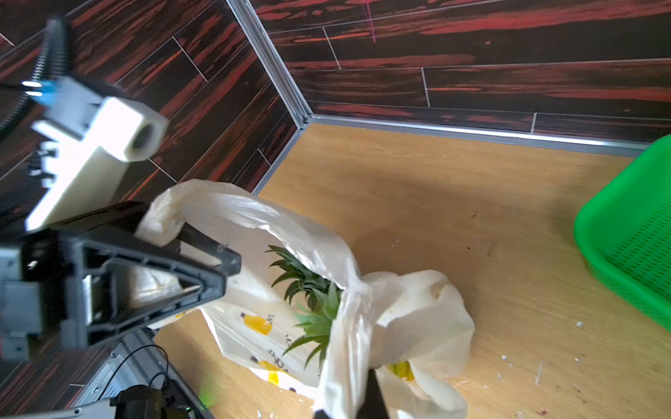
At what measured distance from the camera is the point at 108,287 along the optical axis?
0.17 m

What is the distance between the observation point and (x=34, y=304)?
0.487 feet

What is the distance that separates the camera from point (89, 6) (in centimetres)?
50.7

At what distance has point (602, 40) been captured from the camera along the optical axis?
0.39 metres

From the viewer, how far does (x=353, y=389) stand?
0.08 m

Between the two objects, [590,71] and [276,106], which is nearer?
[590,71]

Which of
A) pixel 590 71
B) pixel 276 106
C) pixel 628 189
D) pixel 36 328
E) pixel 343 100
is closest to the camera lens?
pixel 36 328

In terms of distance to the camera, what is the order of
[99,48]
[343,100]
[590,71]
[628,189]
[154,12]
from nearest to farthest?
1. [628,189]
2. [590,71]
3. [99,48]
4. [154,12]
5. [343,100]

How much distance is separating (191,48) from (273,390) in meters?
0.72

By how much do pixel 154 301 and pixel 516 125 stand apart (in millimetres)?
691

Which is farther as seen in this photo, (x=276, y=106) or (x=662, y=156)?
(x=276, y=106)

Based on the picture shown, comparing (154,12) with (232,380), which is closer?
(232,380)

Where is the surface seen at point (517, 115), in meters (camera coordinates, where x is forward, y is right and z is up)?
(0.560, 0.387, 0.188)

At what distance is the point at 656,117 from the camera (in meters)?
0.44

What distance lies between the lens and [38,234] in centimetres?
14.8

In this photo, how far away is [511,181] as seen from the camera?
52.0 centimetres

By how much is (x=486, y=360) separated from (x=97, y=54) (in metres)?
0.85

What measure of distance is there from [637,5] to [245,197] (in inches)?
21.79

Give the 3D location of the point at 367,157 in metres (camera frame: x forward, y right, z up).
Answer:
(0.707, 0.087, 0.128)

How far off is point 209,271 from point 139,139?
3.55 inches

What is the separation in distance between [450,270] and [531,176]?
0.781ft

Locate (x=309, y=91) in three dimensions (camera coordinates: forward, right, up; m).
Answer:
(0.853, -0.081, 0.352)

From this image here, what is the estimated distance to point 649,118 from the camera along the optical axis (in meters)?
0.44
